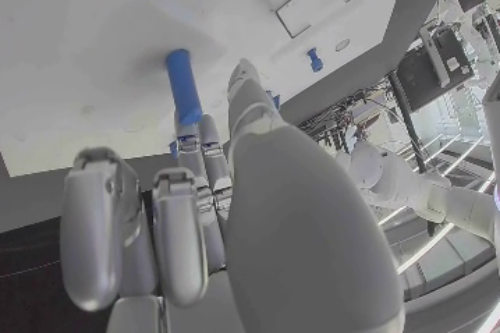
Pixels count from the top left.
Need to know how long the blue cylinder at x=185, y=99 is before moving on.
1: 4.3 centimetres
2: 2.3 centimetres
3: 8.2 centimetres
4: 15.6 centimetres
1
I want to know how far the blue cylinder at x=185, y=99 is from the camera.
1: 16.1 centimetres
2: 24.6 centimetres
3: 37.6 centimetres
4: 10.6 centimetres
4
